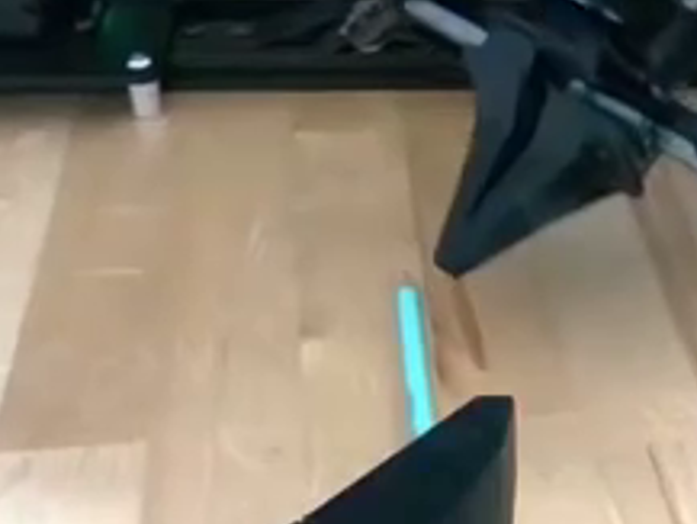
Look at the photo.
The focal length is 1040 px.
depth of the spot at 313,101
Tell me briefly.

The spot at 313,101 appears at a camera distance of 50.8 centimetres.

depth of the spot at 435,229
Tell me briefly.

The spot at 435,229 appears at a camera distance of 43.6 centimetres.

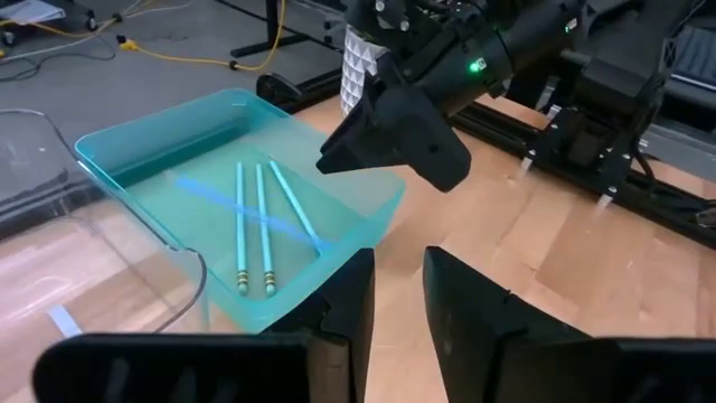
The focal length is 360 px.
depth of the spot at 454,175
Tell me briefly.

The spot at 454,175 appears at a camera distance of 20.6 centimetres.

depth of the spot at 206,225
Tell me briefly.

The spot at 206,225 appears at a camera distance of 35.9 centimetres.

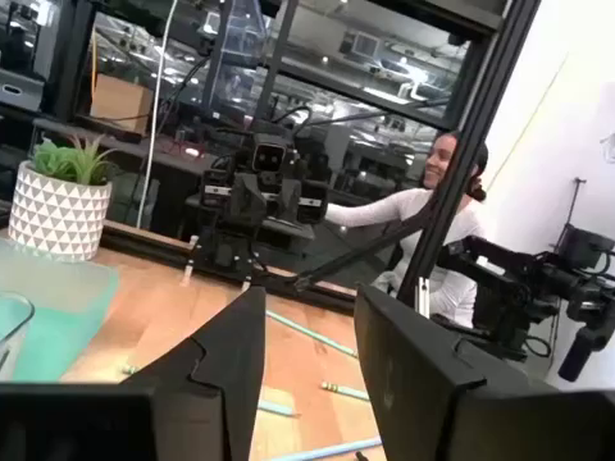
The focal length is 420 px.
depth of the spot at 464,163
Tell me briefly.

The spot at 464,163 appears at a camera distance of 76.0 centimetres.

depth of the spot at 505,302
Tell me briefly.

The spot at 505,302 appears at a camera distance of 86.8 centimetres.

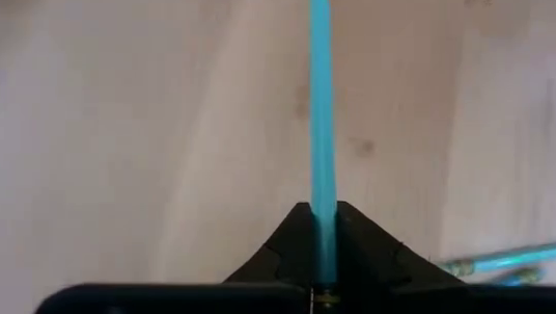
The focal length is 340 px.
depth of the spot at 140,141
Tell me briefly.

The spot at 140,141 appears at a camera distance of 16.4 centimetres.

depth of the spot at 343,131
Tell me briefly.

The spot at 343,131 appears at a camera distance of 18.5 centimetres.

